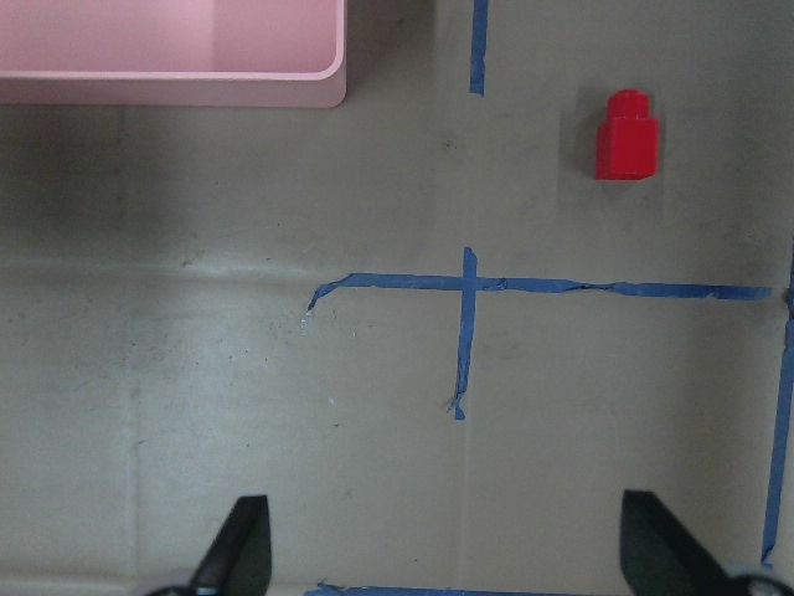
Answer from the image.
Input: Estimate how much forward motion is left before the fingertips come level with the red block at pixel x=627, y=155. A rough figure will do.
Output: 232 mm
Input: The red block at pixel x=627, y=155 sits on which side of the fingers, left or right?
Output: right
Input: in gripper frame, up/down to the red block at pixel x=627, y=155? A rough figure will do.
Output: 132 mm up
